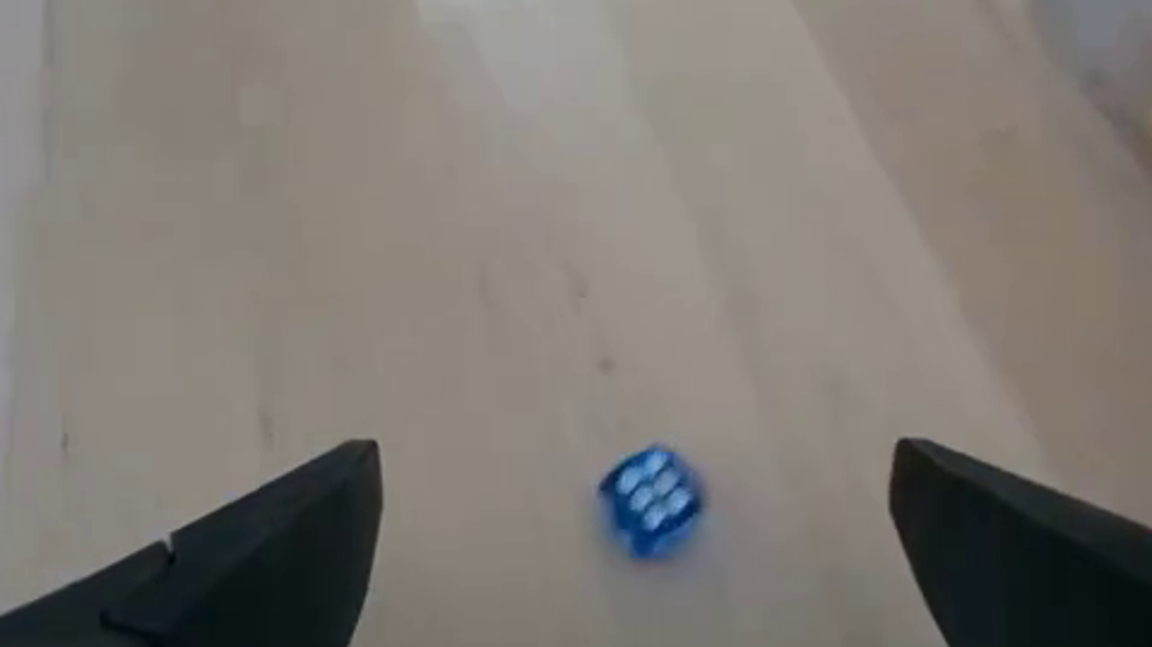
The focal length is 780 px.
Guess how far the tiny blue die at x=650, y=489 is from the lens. 135mm.
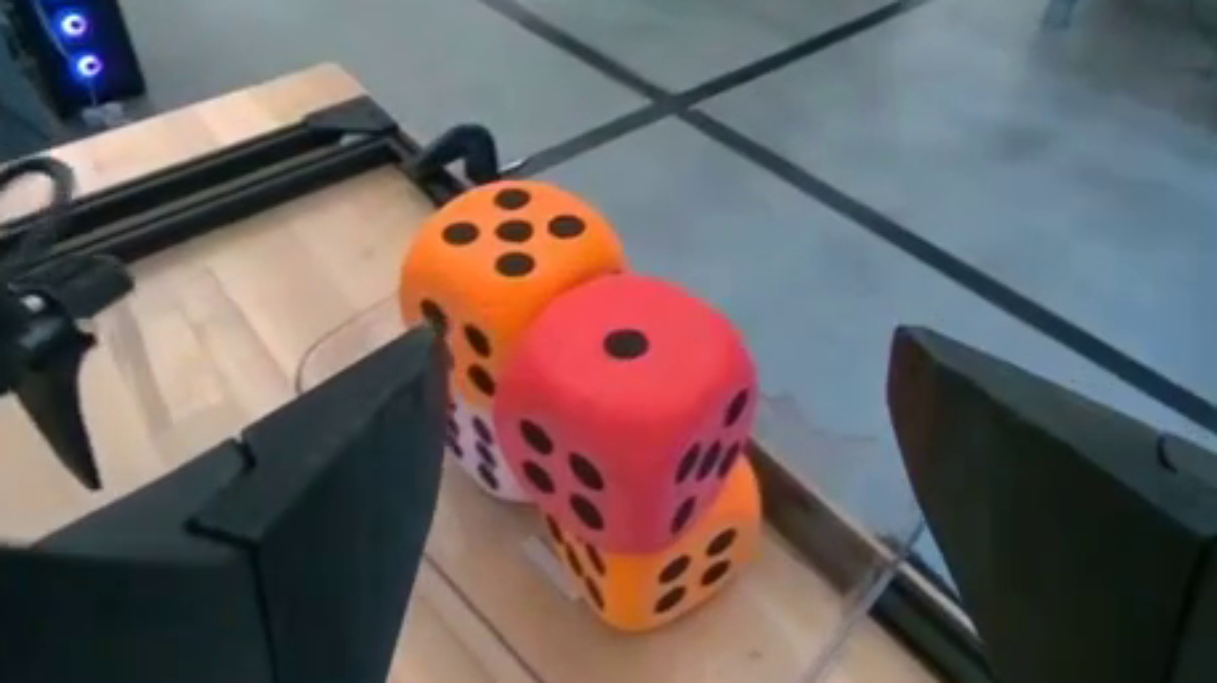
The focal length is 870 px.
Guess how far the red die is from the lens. 305mm.
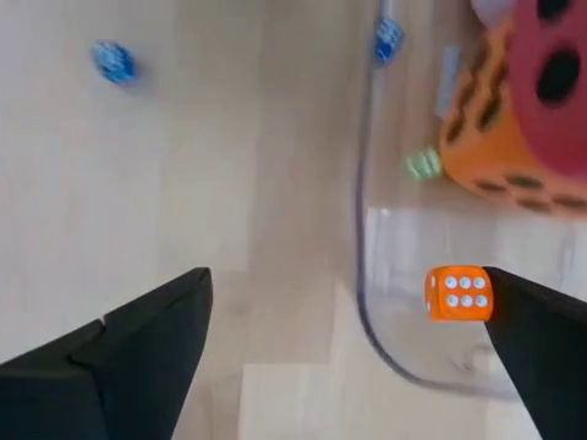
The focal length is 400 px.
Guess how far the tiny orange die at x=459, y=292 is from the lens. 98mm.
